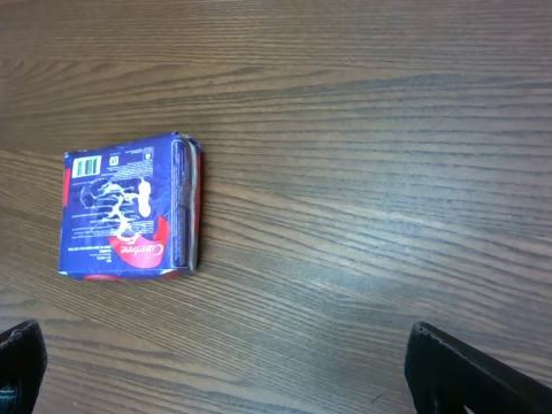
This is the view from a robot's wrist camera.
How far into the scene is the small barcode, counting from the camera?
(A) 11.4 cm
(B) 34.4 cm
(C) 19.8 cm

(B) 34.4 cm

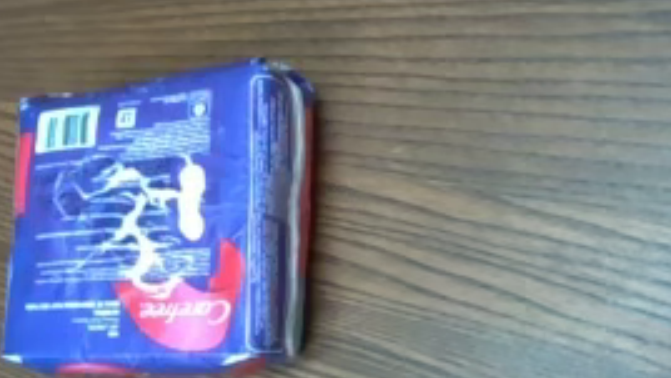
How far into the scene is the blue packet, counting from the camera?
(A) 58.9 cm
(B) 17.9 cm
(C) 32.5 cm

(C) 32.5 cm

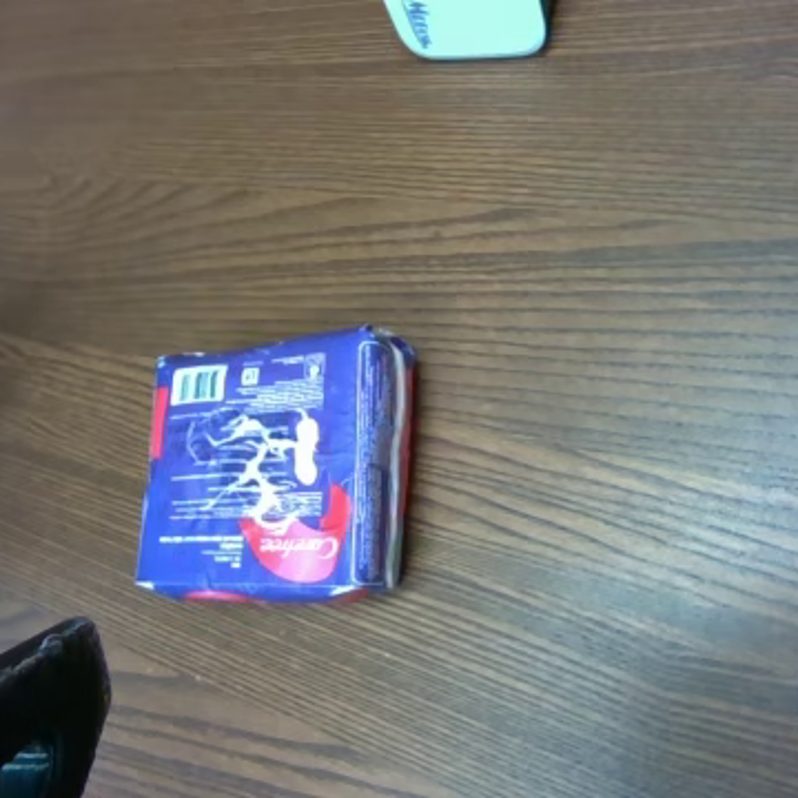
How far into the scene is the blue packet, counting from the camera?
(A) 8.1 cm
(B) 33.0 cm
(C) 16.4 cm

(B) 33.0 cm

